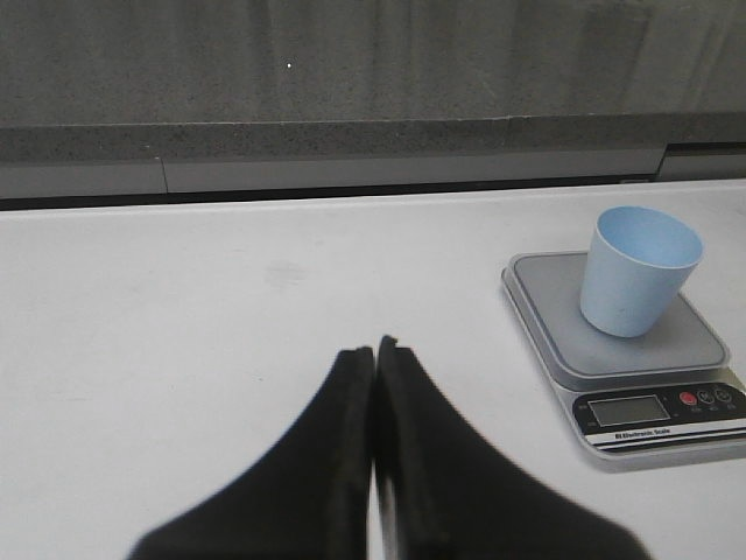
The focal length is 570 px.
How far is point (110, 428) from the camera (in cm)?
40.7
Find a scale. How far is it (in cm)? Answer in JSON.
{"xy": [654, 399], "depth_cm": 42.7}
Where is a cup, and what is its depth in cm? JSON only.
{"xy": [664, 256], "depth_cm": 44.1}
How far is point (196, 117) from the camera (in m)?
0.585
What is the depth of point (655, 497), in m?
0.384
